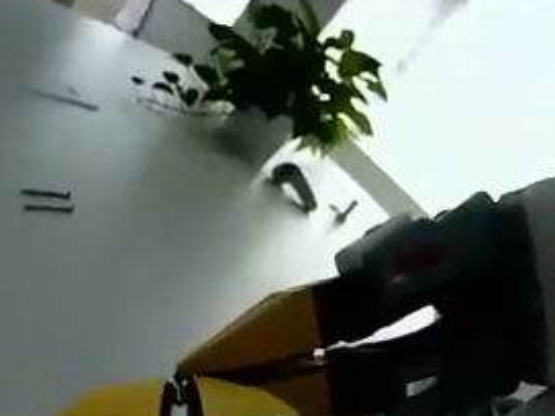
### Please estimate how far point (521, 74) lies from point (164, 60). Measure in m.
It comes to 2.048m.

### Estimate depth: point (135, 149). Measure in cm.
Roughly 54.1cm from the viewpoint.

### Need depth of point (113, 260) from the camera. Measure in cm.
Roughly 33.0cm.

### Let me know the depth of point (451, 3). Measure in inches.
Somewhere near 91.5in.

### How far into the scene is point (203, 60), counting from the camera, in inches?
It's 71.5in away.

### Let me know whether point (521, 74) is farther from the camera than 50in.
Yes.

